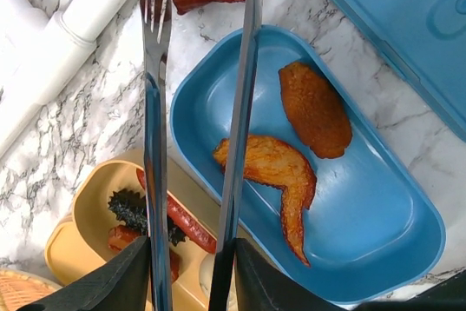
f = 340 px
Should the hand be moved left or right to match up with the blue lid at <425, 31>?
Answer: right
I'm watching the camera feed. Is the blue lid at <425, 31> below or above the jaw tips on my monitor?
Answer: above
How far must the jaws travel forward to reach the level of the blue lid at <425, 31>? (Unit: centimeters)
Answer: 11.3
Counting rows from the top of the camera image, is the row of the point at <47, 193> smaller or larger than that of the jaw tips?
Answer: smaller
